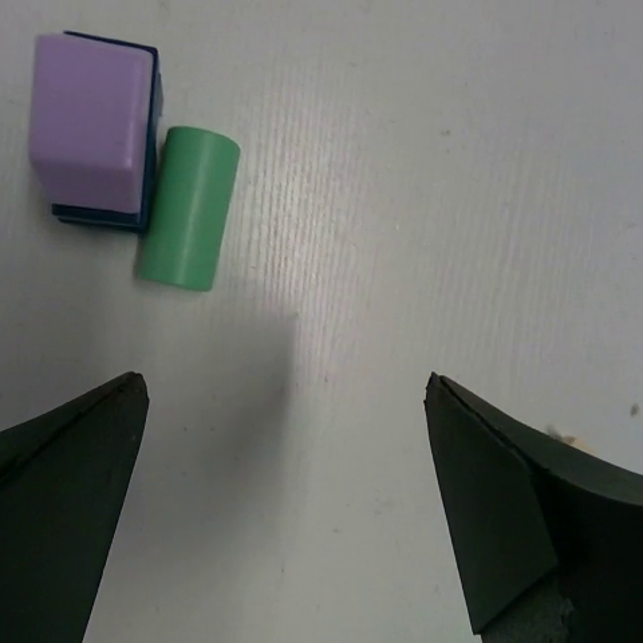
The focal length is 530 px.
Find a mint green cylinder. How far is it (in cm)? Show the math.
Location: (180, 251)
Edge pixels: (173, 284), (205, 129)
Apparent span = sqrt((205 - 173)^2 + (284 - 129)^2) = 158 px
True span ≈ 5.9 cm
Depth = focal length * true span / apparent span = 530 * 5.9 / 158 = 19.8 cm
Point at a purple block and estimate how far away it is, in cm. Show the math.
Location: (90, 83)
Edge pixels: (81, 207), (96, 41)
Apparent span = sqrt((96 - 81)^2 + (207 - 41)^2) = 167 px
True span ≈ 4.9 cm
Depth = focal length * true span / apparent span = 530 * 4.9 / 167 = 15.6 cm
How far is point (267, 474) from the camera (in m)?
0.247
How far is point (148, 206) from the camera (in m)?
0.187
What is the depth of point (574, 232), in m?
0.269
